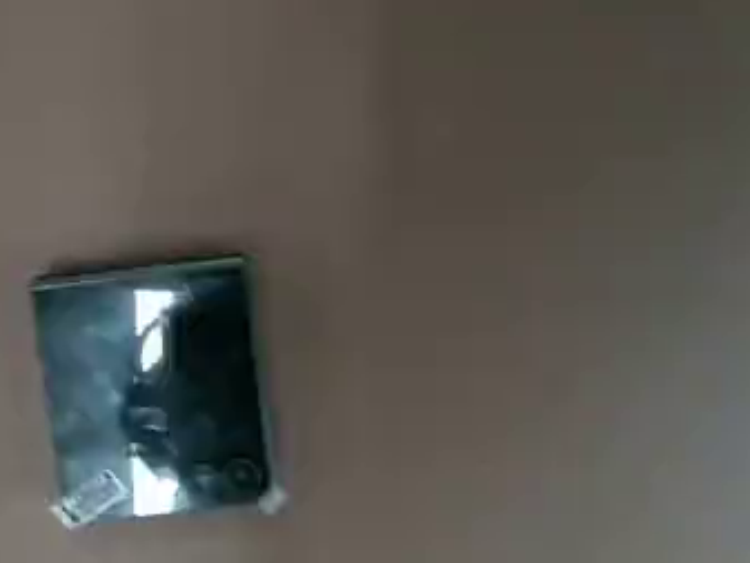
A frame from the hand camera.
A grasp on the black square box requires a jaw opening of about 7 centimeters.
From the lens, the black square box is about 29 centimeters away.
